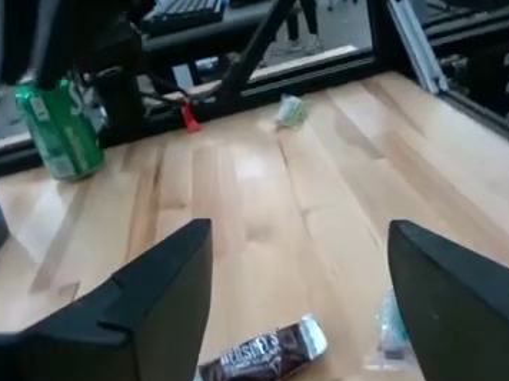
To aim the arm at the dark brown foil-wrapped chocolate bar located at (x=260, y=361), jog it 1.0 centimeters left and 12.2 centimeters down.
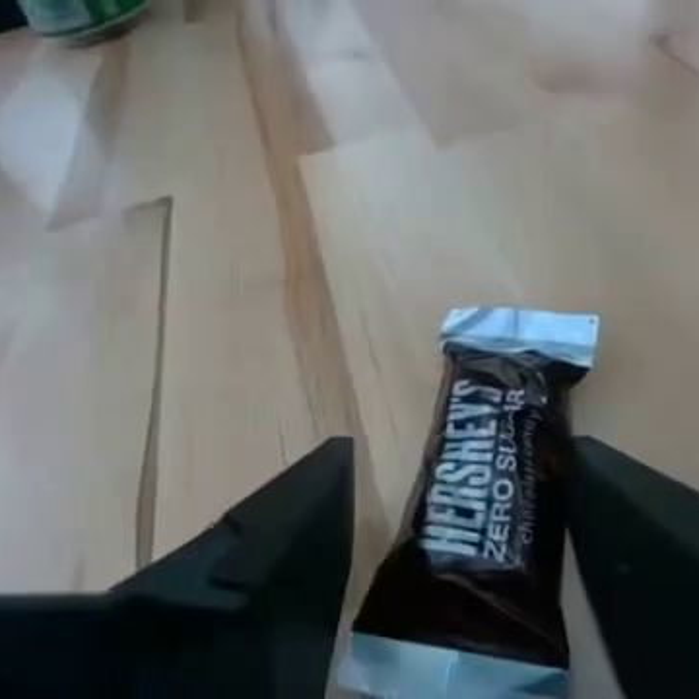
To aim the arm at the dark brown foil-wrapped chocolate bar located at (x=459, y=630), jog it 0.3 centimeters left and 0.5 centimeters down.
